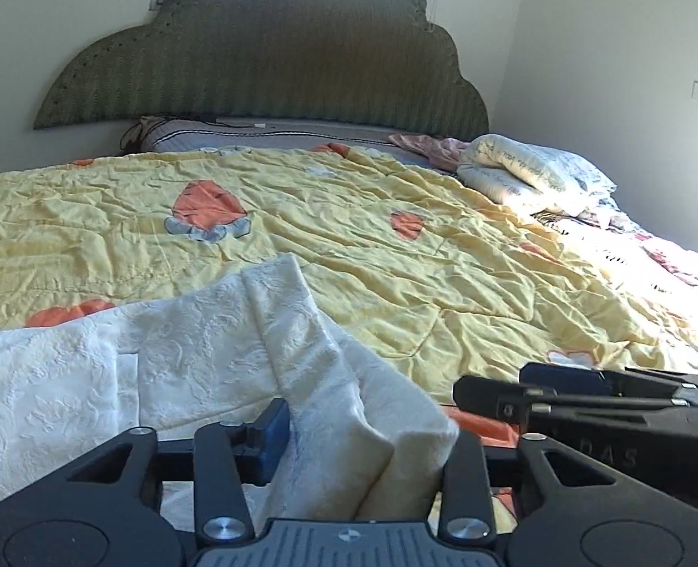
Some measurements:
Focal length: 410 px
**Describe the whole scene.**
A bed with a dark, curved headboard stands against a pale wall, covered by a wrinkled yellow blanket with orange patterns. Folded bedding is piled on the right side of the bed, where bright light falls. In the foreground, black gripper jaws are around a white patterned cloth, and another black gripper shows at the right.

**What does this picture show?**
It shows a black gripper with a white textured cloth in front of a bed spread with a yellow patterned cover.

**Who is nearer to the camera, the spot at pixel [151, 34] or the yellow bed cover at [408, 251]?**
The yellow bed cover at [408, 251].

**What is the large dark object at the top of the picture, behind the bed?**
It is a headboard with a curved, scalloped outline.

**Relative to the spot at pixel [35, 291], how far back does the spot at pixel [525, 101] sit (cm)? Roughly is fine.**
About 171 cm.

